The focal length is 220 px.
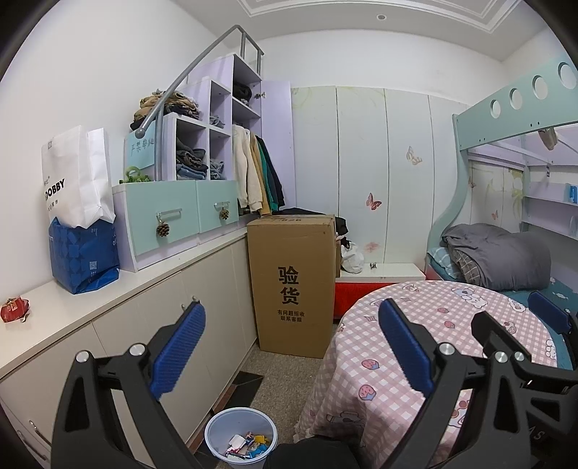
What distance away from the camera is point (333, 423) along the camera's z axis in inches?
12.89

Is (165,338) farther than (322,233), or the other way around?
(322,233)

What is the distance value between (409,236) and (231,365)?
5.088ft

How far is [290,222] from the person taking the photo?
1119 millimetres

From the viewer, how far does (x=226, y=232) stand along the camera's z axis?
3.798 ft

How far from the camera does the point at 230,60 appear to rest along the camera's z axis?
3.423 ft

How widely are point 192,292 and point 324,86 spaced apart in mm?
1740

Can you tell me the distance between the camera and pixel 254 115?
149.8 centimetres

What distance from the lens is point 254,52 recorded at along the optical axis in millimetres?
1470

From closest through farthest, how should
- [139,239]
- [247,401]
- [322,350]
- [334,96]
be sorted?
[139,239] < [247,401] < [322,350] < [334,96]

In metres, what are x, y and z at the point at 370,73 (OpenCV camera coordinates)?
(0.655, -1.381, 1.352)

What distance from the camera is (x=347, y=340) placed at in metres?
0.391

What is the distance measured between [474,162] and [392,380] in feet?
6.308

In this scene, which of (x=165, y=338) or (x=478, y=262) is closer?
(x=165, y=338)

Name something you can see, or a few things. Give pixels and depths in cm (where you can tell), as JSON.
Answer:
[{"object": "tall cardboard box", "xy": [294, 281], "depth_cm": 113.3}, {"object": "pale blue waste bin", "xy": [241, 437]}, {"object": "blue bag", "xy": [85, 253]}, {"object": "long white cabinet", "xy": [152, 289], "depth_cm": 54.7}, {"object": "crumpled red wrapper", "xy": [13, 309]}]

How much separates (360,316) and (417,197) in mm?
1432

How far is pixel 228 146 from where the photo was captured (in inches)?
46.24

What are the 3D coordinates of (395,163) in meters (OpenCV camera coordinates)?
(0.807, -0.600, 1.498)
